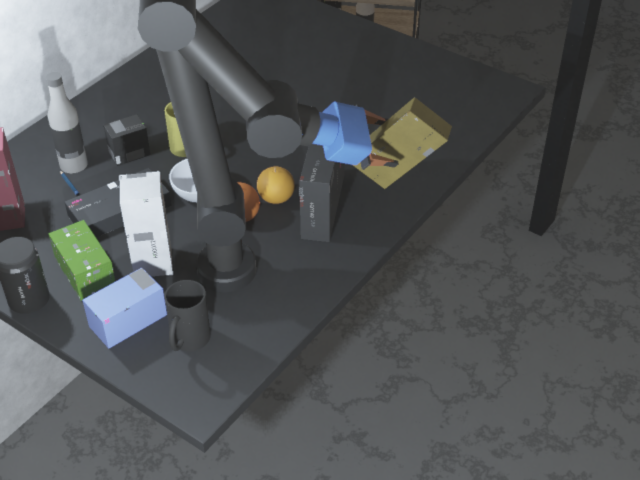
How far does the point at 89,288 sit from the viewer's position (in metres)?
1.899

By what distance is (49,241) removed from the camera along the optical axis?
2023 millimetres

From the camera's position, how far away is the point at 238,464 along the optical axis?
8.829ft

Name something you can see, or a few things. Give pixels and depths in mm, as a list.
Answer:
- box (82, 259): 1887 mm

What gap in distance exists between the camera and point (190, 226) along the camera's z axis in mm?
2052

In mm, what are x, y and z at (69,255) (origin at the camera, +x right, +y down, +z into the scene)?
(-470, 29, 1895)

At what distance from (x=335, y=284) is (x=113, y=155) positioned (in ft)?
1.978

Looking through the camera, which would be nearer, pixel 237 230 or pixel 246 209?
pixel 237 230

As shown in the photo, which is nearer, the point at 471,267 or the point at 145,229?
the point at 145,229

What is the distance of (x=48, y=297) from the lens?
1.899m

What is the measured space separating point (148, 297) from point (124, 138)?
1.561 ft

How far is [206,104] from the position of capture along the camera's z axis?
5.426ft

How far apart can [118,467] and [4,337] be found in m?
0.461

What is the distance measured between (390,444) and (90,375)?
1.151 m

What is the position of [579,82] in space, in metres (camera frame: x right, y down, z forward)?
(0.754, -0.458, 2.933)

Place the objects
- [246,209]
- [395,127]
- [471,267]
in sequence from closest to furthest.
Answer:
[395,127], [246,209], [471,267]

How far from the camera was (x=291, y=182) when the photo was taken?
206.8cm

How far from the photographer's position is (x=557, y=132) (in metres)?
3.018
